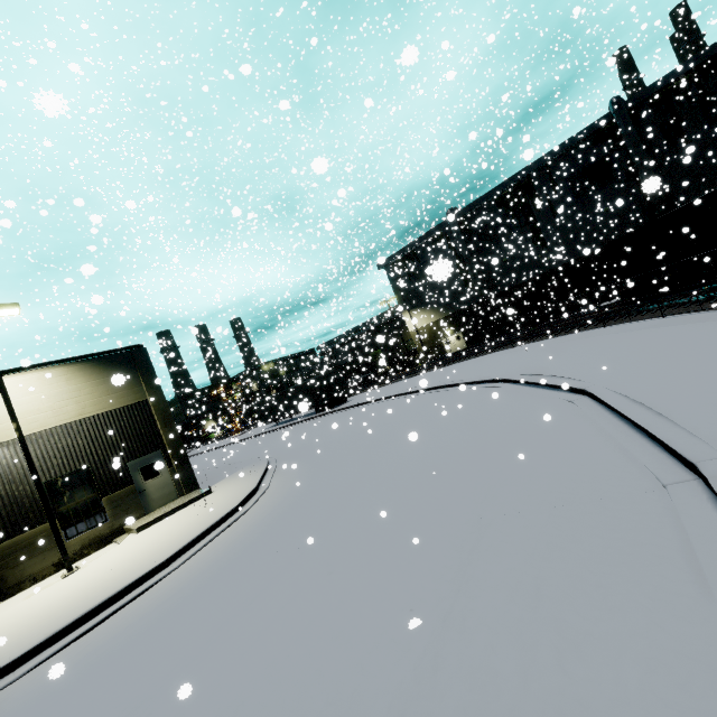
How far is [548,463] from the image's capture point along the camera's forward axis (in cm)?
689

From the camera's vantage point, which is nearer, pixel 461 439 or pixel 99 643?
pixel 99 643

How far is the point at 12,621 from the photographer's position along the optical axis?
30.5ft

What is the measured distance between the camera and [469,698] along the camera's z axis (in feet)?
10.2

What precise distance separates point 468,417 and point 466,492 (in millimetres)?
5888

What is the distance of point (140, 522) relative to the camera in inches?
584

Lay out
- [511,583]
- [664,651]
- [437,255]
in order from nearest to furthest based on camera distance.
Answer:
[664,651] < [511,583] < [437,255]

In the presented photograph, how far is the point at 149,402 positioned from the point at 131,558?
8.28 metres

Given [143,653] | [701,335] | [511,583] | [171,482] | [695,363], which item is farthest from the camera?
[171,482]

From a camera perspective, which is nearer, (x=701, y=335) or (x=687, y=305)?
(x=701, y=335)

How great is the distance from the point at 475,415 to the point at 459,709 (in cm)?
1013

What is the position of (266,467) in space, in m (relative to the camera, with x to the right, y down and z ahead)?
(-4.47, 5.28, 17.34)

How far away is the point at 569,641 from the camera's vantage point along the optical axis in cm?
327

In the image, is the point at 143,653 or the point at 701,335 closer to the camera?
the point at 143,653

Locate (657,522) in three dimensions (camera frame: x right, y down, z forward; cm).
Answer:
(357, 196, 429)

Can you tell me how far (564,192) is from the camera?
36125 mm

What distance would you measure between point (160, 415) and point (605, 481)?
58.9ft

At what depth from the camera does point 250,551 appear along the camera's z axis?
27.6 ft

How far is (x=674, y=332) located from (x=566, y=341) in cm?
856

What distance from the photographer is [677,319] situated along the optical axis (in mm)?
14500

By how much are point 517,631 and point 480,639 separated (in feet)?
1.24

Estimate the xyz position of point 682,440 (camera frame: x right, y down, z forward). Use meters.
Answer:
(4.75, 1.20, 5.25)

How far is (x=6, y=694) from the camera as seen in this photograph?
628 cm
